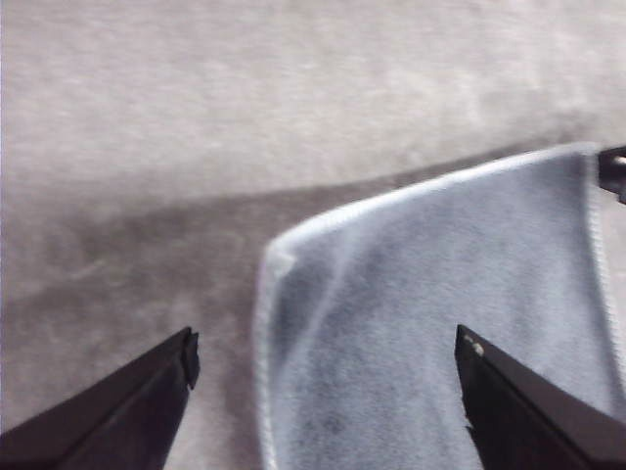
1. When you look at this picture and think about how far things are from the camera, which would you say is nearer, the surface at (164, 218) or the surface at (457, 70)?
surface at (164, 218)
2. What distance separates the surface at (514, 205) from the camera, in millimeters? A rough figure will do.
234
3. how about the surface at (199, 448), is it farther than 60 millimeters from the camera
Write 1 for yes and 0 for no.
1
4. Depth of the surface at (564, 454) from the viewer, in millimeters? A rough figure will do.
77
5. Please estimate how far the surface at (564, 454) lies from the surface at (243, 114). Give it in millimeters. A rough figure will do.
137
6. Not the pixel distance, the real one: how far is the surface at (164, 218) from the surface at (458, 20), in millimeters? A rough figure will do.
180
